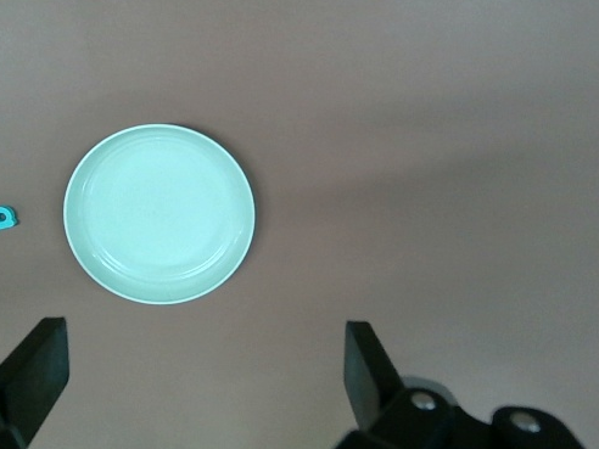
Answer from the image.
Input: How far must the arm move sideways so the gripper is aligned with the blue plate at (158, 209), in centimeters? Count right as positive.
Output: -7.6
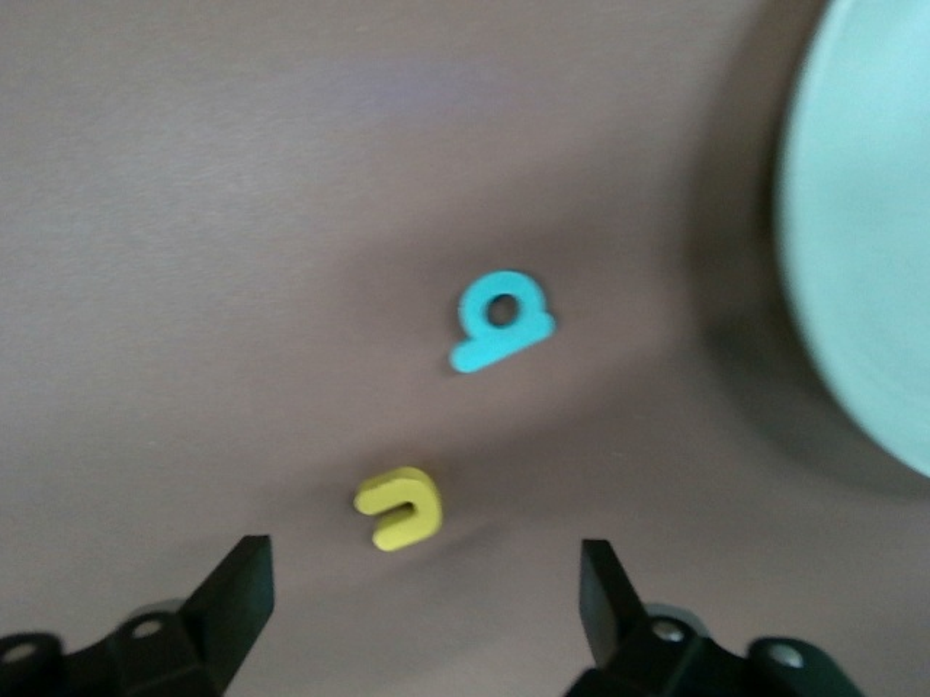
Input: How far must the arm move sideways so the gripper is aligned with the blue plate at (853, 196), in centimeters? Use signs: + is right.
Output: 12.5
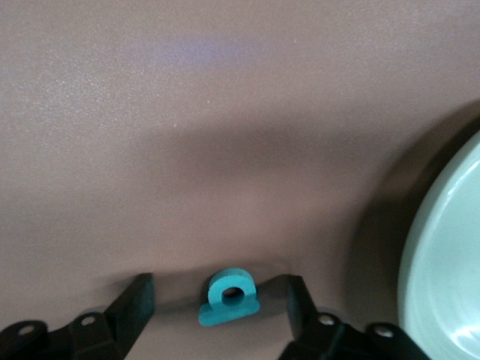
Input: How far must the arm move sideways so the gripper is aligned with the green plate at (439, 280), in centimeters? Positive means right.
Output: 11.4
